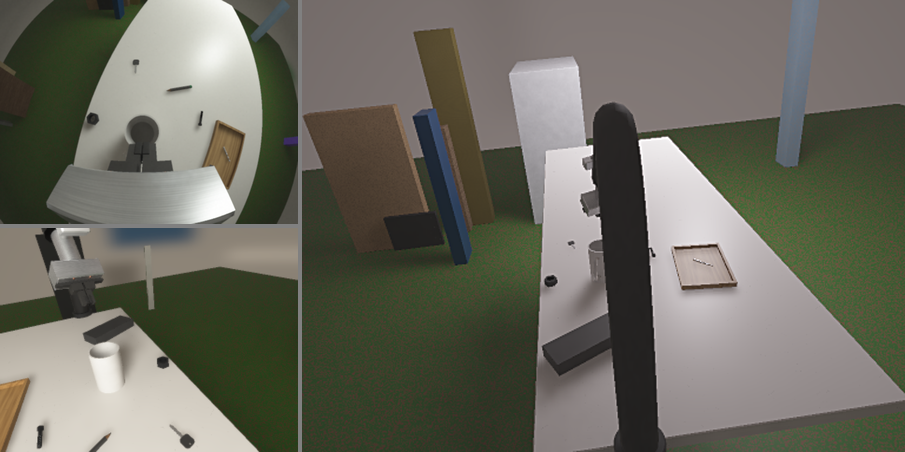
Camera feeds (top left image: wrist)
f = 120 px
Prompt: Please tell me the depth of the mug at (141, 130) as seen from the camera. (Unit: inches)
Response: That's 12.7 inches.

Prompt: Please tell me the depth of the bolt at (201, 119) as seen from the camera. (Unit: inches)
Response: That's 13.1 inches.

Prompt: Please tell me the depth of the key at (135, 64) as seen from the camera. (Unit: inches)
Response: That's 14.5 inches.

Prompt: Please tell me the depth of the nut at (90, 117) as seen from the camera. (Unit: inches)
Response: That's 12.5 inches.

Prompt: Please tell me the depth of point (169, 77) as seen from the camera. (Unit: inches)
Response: That's 14.5 inches.

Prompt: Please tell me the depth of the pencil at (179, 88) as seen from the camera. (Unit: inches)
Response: That's 13.8 inches.

